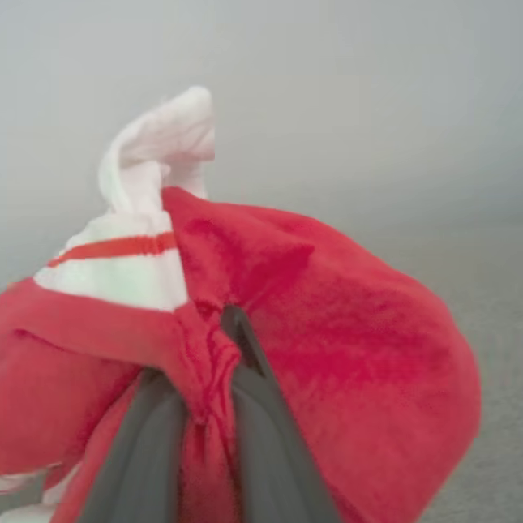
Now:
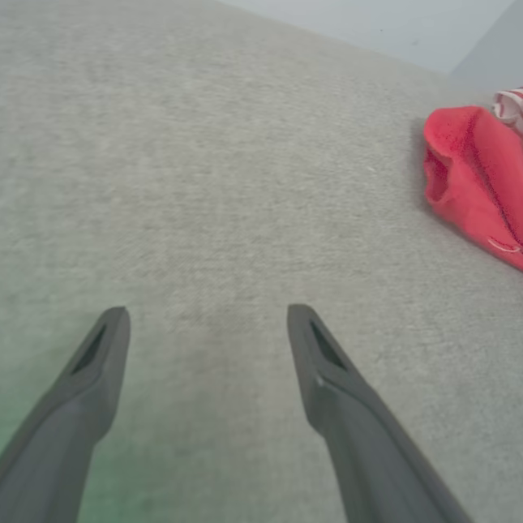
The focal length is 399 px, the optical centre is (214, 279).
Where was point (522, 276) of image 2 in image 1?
out of view
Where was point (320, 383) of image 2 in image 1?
moved
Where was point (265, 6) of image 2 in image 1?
[402, 185]
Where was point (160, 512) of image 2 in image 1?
out of view
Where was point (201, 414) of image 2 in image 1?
out of view
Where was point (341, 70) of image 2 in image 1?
out of view
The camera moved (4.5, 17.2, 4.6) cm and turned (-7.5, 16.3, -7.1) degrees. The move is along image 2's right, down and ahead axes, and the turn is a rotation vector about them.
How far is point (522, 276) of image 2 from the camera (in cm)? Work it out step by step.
In image 1: out of view, so can't triangulate
Depth by eye ~ 20.9 cm
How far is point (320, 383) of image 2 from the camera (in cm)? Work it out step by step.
In image 1: it moved, so can't triangulate
Depth by eye ~ 8.0 cm
